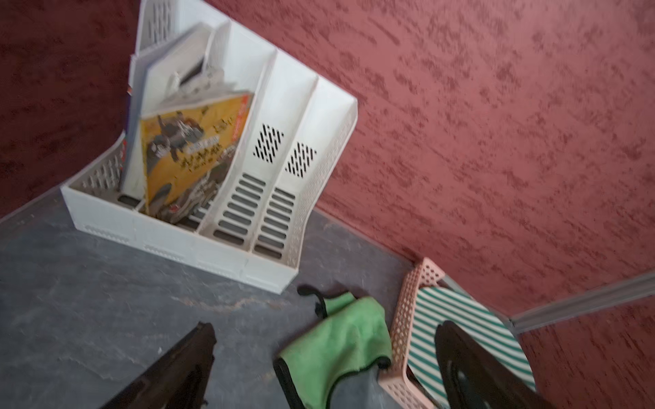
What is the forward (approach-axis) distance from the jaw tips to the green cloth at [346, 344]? 200mm
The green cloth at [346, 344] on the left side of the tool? No
